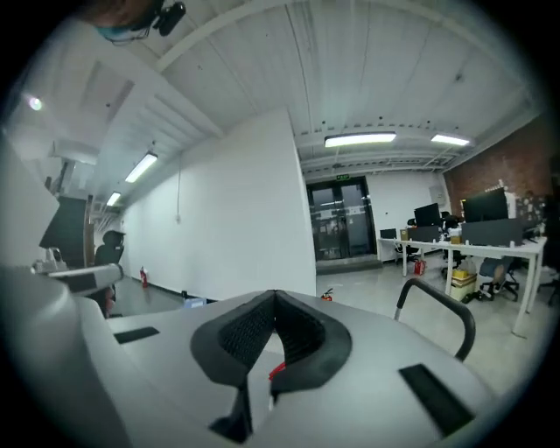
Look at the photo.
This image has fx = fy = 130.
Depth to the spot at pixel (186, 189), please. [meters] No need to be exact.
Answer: 1.7 meters.
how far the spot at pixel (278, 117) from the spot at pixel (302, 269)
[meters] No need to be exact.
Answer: 1.9 meters.
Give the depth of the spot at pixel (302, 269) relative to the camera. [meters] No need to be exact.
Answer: 1.3 meters.
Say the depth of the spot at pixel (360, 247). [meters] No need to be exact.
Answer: 3.4 meters.
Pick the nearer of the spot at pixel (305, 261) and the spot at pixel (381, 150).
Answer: The spot at pixel (305, 261).
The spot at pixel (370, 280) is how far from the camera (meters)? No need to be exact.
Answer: 2.3 meters.
